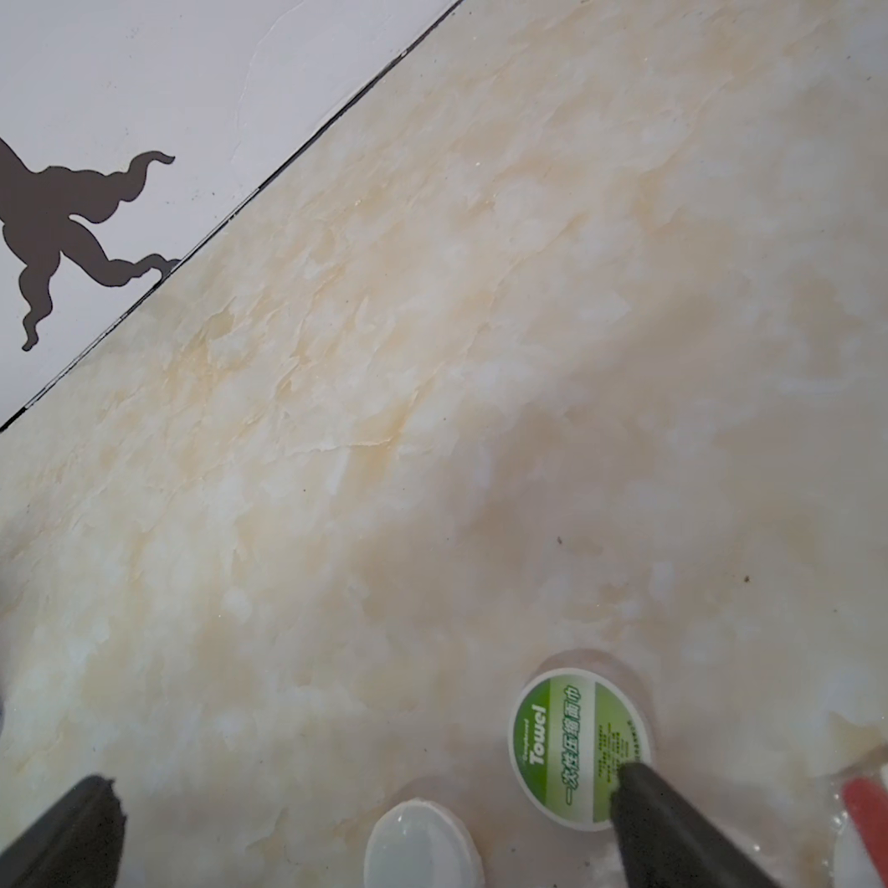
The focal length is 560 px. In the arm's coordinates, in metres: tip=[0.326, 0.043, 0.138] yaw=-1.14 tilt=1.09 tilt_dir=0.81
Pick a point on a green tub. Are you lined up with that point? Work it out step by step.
Green tub: pixel (580, 746)
Where the gripper would land if lowered vertically: (592, 810)
Gap right in the image ≈ -0.001 m
Gap up in the image ≈ 0.018 m
Image right, in the arm's axes = (cos(yaw), sin(yaw)) = (cos(-1.14), sin(-1.14)) = (0.418, -0.909)
Image up, in the arm's axes = (-sin(yaw), cos(yaw)) = (0.909, 0.418)
Move = gap right · image right + gap up · image up = -0.001 · (0.418, -0.909) + 0.018 · (0.909, 0.418) = (0.016, 0.008) m
Goal = tip + move = (0.326, 0.043) + (0.016, 0.008) = (0.342, 0.051) m
Length of the move = √(0.016² + 0.008²) = 0.018 m
Lined up (within 0.02 m)? 0.018 < 0.02, so yes
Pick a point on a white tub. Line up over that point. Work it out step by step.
White tub: pixel (420, 880)
Where the gripper would land if lowered vertically: (592, 810)
Gap right in the image ≈ -0.064 m
Gap up in the image ≈ -0.021 m
Image right, in the arm's axes = (cos(yaw), sin(yaw)) = (cos(-1.14), sin(-1.14)) = (0.418, -0.909)
Image up, in the arm's axes = (-sin(yaw), cos(yaw)) = (0.909, 0.418)
Move = gap right · image right + gap up · image up = -0.064 · (0.418, -0.909) + (-0.021) · (0.909, 0.418) = (-0.046, 0.049) m
Goal = tip + move = (0.326, 0.043) + (-0.046, 0.049) = (0.280, 0.092) m
Length of the move = √((-0.046)² + 0.049²) = 0.067 m
Lined up to begin with (within 0.02 m)? 0.067 ≥ 0.02, so no
